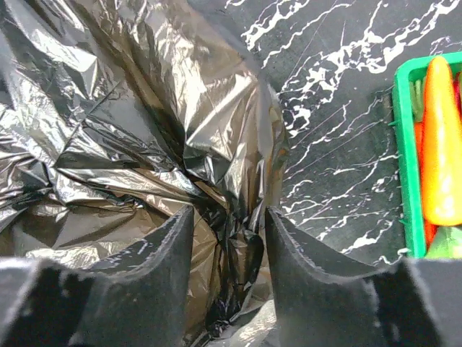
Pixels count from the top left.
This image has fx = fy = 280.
[request] The trash bag at (x=140, y=112) — depth? (Unit: mm) Number only.
[reply] 147
[request] Where does the orange vegetable at (x=442, y=148) sit laterally compared with the fingertips? (Unit: mm)
[reply] 219 right
[request] Would a move to the left bring the gripper in line with the trash bag at (x=140, y=112)? Write 1 for yes and 0 for no.
[reply] 1
[request] How far in front of the end effector tip, along its axis, is the orange vegetable at (x=442, y=148)? (Unit: mm) Number only.
[reply] 127
